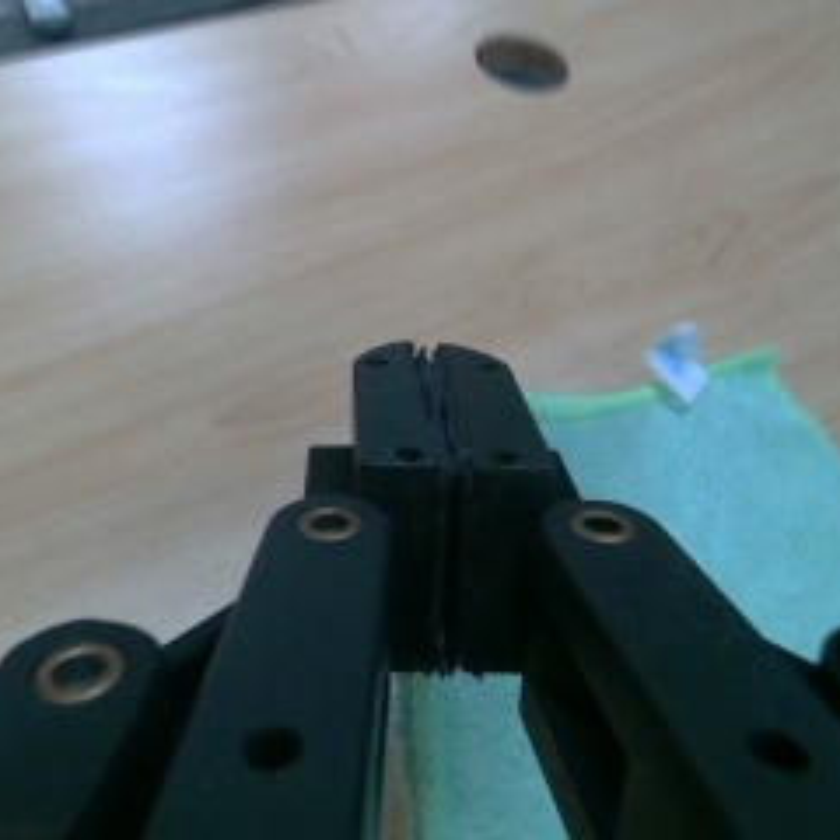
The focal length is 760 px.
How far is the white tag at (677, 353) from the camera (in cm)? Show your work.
True size ≈ 2.3 cm
Opposite edges: (660, 336), (705, 381)
Apparent size = √((705 − 660)² + (381 − 336)²) = 64 px
Depth = focal length × true size ÷ apparent size = 760 × 2.3 ÷ 64 = 27.3 cm
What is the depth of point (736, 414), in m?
0.274
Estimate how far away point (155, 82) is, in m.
0.334
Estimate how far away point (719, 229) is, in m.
0.330
